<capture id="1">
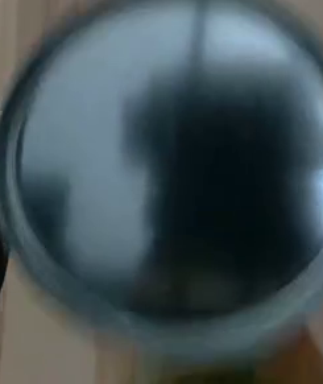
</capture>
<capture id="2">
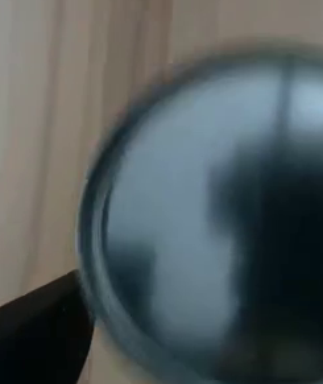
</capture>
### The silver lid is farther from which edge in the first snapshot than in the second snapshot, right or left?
right

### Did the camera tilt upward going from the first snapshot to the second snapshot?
yes

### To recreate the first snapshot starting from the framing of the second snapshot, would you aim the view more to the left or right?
right

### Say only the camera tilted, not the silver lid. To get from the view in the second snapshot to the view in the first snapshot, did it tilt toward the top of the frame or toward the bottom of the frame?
toward the bottom of the frame

